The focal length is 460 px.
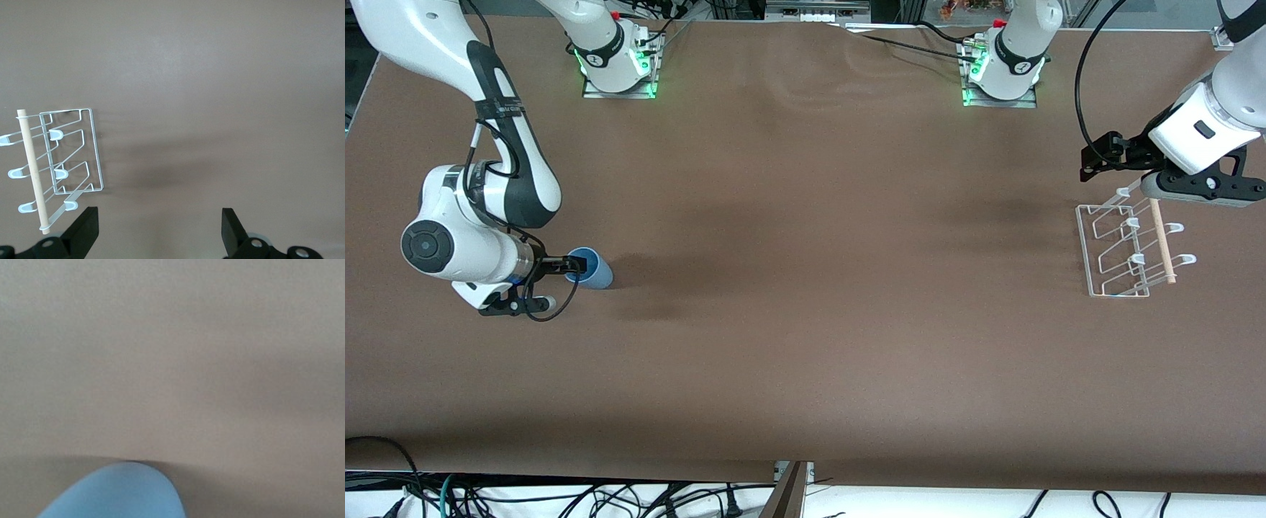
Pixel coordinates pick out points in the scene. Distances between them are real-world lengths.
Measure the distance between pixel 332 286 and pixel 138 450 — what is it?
0.412 feet

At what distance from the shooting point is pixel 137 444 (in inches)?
9.46

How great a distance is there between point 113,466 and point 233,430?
0.065 meters

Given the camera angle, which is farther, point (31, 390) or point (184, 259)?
point (31, 390)

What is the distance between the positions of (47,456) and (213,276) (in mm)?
126

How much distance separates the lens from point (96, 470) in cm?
24.2

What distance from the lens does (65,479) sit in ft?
0.816

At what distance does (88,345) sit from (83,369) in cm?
1.2

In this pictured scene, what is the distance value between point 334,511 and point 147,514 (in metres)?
0.116

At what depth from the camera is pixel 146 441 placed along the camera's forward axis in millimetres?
239

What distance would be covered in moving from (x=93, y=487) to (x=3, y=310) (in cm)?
9.9

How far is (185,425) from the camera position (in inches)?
9.27

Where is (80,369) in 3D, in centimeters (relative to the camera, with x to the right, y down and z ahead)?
(-4.5, -0.9, 23.5)

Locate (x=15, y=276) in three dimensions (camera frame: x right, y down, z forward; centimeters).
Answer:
(-7.2, -5.1, 22.9)

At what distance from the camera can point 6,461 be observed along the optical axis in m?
0.250

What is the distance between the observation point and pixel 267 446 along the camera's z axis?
23.4 centimetres

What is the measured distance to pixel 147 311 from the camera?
226 millimetres

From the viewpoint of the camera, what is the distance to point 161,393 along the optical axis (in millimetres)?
233

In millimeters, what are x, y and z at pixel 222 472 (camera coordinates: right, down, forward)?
(26, 45, 239)
